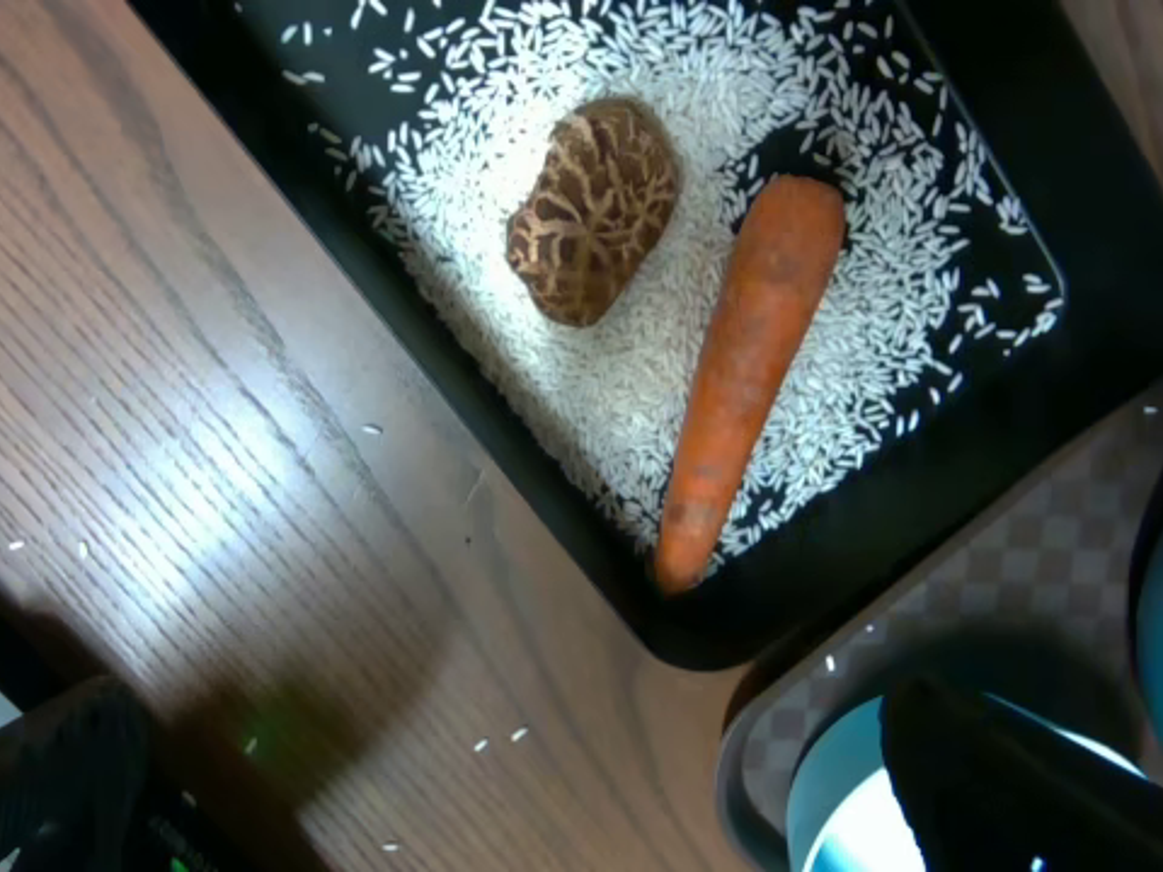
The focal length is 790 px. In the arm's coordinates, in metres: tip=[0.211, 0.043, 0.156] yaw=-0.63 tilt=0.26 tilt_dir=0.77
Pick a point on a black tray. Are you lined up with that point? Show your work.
Black tray: at (786, 592)
Going straight down, the gripper lands at: (491, 442)
Gap right in the image ≈ 0.098 m
Gap up in the image ≈ -0.051 m
Image right, in the arm's axes = (cos(yaw), sin(yaw)) = (cos(-0.63), sin(-0.63)) = (0.808, -0.589)
Image up, in the arm's axes = (-sin(yaw), cos(yaw)) = (0.589, 0.808)
Move = gap right * image right + gap up * image up = 0.098 * (0.808, -0.589) + (-0.051) * (0.589, 0.808) = (0.049, -0.099) m
Goal = tip + move = (0.211, 0.043) + (0.049, -0.099) = (0.260, -0.056) m
Length of the move = sqrt(0.049^2 + (-0.099)^2) = 0.110 m
Lined up (within 0.02 m)? 0.110 >= 0.02, so no
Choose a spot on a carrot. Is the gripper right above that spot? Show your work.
Carrot: at (791, 233)
Going straight down, the gripper lands at: (491, 442)
Gap right in the image ≈ 0.084 m
Gap up in the image ≈ 0.063 m
Image right, in the arm's axes = (cos(yaw), sin(yaw)) = (cos(-0.63), sin(-0.63)) = (0.808, -0.589)
Image up, in the arm's axes = (-sin(yaw), cos(yaw)) = (0.589, 0.808)
Move = gap right * image right + gap up * image up = 0.084 * (0.808, -0.589) + 0.063 * (0.589, 0.808) = (0.105, 0.001) m
Goal = tip + move = (0.211, 0.043) + (0.105, 0.001) = (0.316, 0.044) m
Length of the move = sqrt(0.105^2 + 0.001^2) = 0.105 m
Lined up (within 0.02 m)? 0.105 >= 0.02, so no
